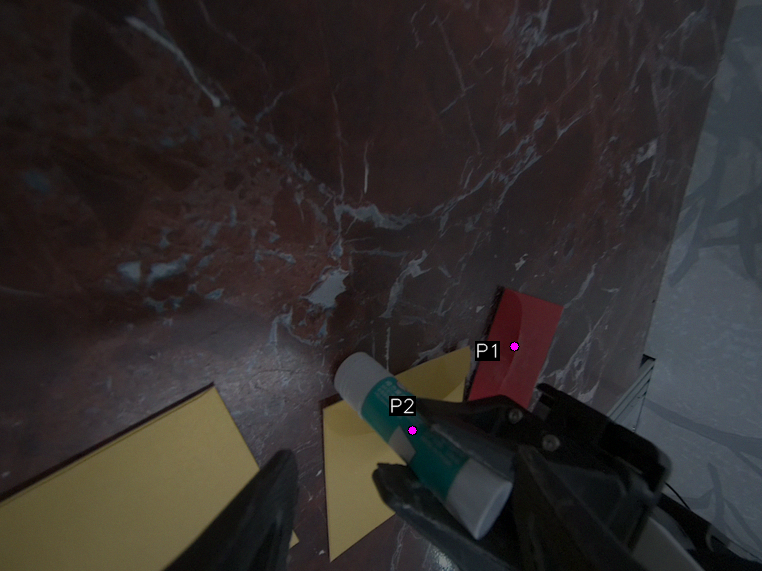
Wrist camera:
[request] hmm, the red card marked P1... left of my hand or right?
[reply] right
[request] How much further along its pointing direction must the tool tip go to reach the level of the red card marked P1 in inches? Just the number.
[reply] 6
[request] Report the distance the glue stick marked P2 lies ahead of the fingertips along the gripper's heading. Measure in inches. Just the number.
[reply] 1
